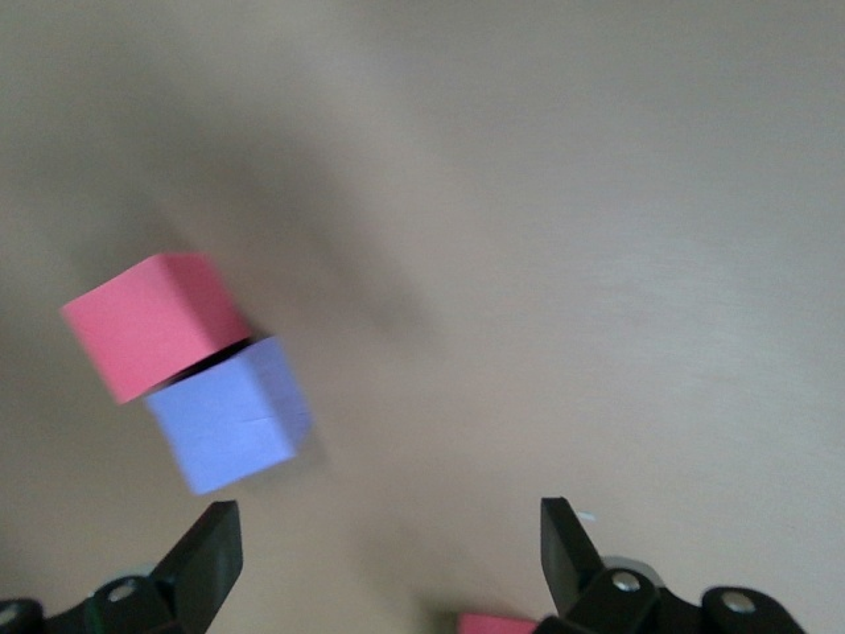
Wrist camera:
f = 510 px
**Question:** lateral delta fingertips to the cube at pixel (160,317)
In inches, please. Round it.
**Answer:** 5 inches to the left

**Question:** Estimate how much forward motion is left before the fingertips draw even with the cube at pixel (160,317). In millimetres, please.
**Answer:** 113 millimetres

